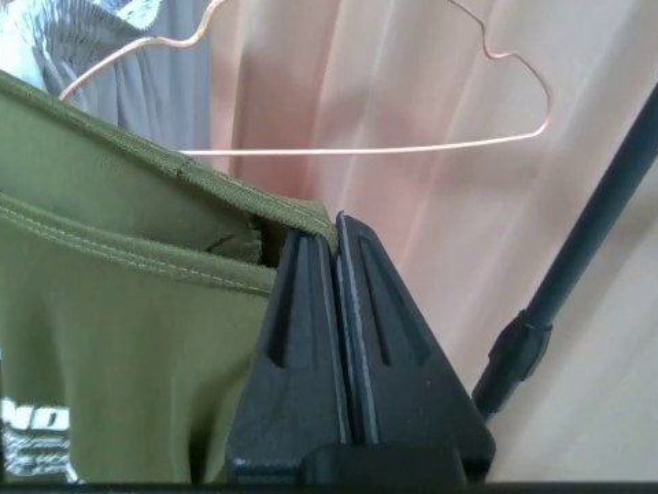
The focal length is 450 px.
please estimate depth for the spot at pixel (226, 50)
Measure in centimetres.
Approx. 64.8 cm
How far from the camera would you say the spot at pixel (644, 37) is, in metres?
Approx. 0.457 m
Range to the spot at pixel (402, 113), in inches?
Approx. 23.3 in
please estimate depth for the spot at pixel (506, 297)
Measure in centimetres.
Approx. 65.4 cm
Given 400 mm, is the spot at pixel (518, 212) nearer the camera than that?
No
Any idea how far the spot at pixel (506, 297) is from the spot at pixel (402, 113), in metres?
Approx. 0.299 m
